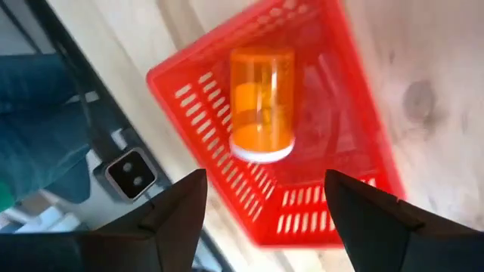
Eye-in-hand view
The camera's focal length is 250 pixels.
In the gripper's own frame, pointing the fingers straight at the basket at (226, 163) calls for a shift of 2.4 cm to the left and 2.7 cm down.
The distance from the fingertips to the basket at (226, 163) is 7.7 cm.
